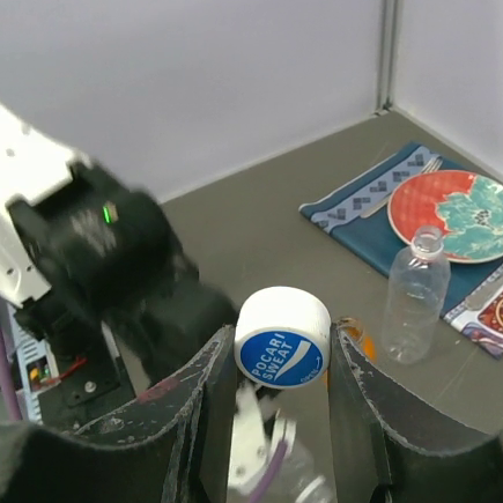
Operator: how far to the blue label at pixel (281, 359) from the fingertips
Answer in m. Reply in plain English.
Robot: The Euclidean distance from the gripper fingertips to the blue label at pixel (281, 359) is 0.017 metres.
